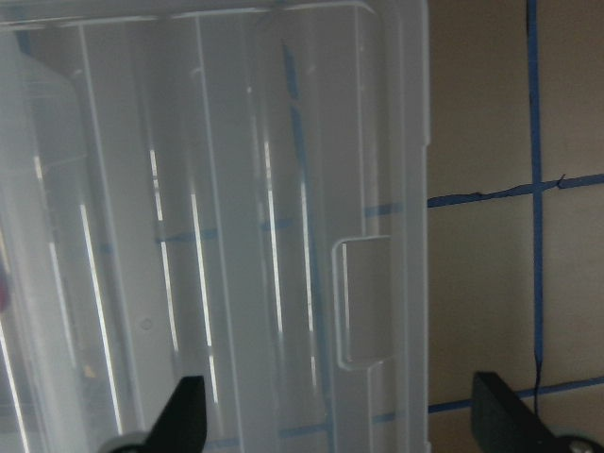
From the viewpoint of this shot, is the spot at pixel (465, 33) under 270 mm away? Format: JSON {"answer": false}
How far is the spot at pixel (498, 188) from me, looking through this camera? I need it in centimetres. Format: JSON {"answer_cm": 45.3}
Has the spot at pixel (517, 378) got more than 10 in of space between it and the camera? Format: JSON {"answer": true}
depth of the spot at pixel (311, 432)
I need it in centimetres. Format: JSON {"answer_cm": 49.2}
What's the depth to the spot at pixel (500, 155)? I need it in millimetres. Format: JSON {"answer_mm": 446}
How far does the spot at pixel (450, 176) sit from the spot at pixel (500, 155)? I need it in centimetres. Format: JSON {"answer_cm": 5.5}
